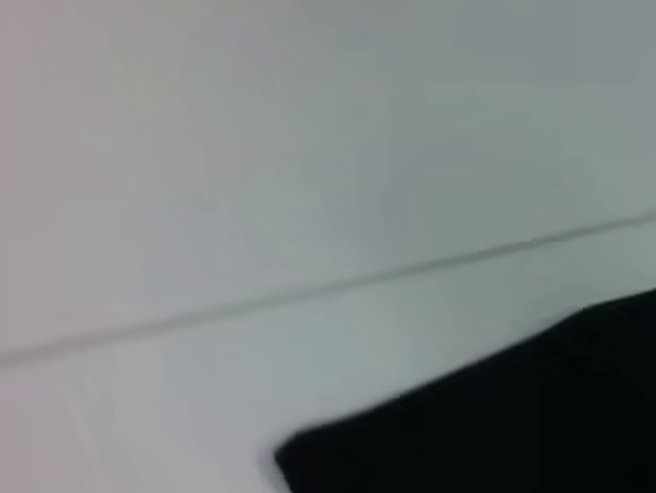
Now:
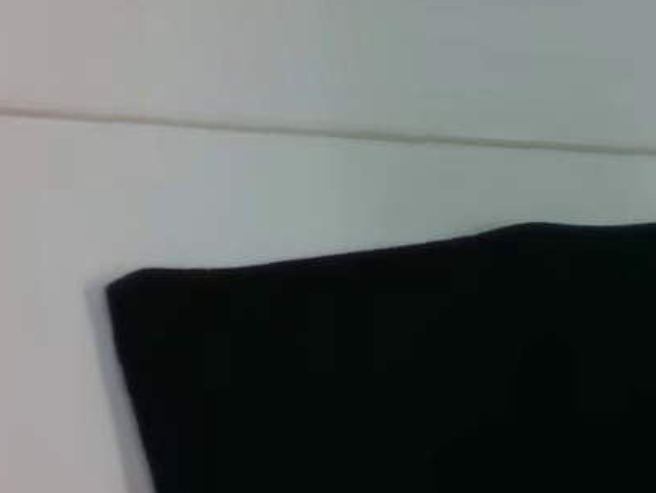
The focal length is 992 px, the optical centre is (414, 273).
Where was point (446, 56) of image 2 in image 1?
[479, 174]
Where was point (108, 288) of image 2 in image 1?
[275, 452]
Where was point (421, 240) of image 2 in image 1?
[505, 343]
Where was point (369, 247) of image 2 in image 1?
[465, 360]
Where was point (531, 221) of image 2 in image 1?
[589, 301]
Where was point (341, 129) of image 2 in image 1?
[414, 264]
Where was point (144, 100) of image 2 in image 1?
[253, 284]
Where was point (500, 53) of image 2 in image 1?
[522, 158]
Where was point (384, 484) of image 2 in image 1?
out of view
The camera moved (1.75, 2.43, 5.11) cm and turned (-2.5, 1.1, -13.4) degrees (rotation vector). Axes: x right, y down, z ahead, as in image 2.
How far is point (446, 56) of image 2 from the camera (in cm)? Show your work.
In image 1: (479, 174)
Lens distortion: small
Without the rotation = (479, 174) rotated by (2.5, -1.1, 13.4) degrees = (487, 146)
Parallax in y = 146 − 56 = 90 px
Pixels from centre = 146 − 273 = -127 px
Depth = (focal length × move down − pixels from centre × move ahead) ÷ parallax = (992 × 2.43 − (-127) × 5.11) ÷ 90 = (2410.56 − (-648.97)) ÷ 90 = 3059.53 ÷ 90 = 34.0 cm
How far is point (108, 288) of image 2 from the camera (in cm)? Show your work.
In image 1: (275, 452)
Lens distortion: small
Without the rotation = (275, 452) rotated by (2.5, -1.1, 13.4) degrees = (224, 369)
Parallax in x = 224 − 108 = 116 px
Pixels from centre = 224 − 414 = -190 px
Depth = (focal length × move right − pixels from centre × move ahead) ÷ parallax = (992 × 1.75 − (-190) × 5.11) ÷ 116 = (1736 − (-970.9)) ÷ 116 = 2706.9 ÷ 116 = 23.3 cm
